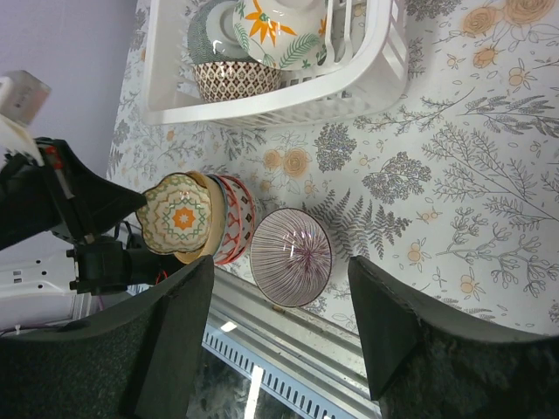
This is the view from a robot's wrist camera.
**How far into the scene is the spot at pixel <147, 206>, counting from the camera? (in centimetres)**
About 41.2 cm.

**How far is the spot at pixel <138, 33> from the spot at pixel <178, 393>? (in centimetres)**
About 80.9 cm.

**Not the pixel distance, the real one: how far is the spot at pixel <40, 223> from the spot at pixel <465, 127>? (in centimetres)**
About 41.4 cm.

